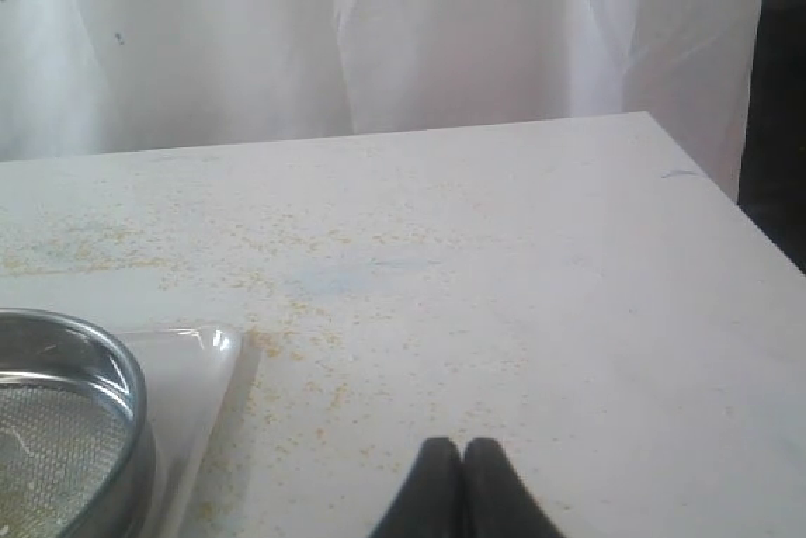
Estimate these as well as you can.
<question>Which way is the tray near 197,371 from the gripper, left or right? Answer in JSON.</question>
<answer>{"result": "left"}</answer>
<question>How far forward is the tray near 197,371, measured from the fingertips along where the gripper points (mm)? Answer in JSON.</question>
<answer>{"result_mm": 269}</answer>
